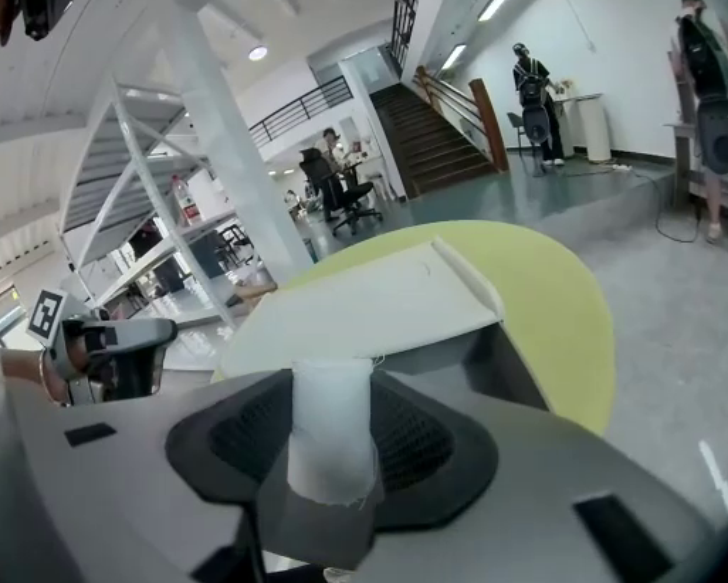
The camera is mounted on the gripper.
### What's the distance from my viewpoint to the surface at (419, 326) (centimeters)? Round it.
16

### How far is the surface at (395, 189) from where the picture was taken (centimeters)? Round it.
299

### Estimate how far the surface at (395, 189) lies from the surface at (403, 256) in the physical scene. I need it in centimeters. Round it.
314

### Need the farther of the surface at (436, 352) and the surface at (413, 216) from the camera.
surface at (413, 216)

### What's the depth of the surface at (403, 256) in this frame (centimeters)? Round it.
25

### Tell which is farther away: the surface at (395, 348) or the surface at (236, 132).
surface at (236, 132)

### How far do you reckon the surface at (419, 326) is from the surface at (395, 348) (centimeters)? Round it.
2

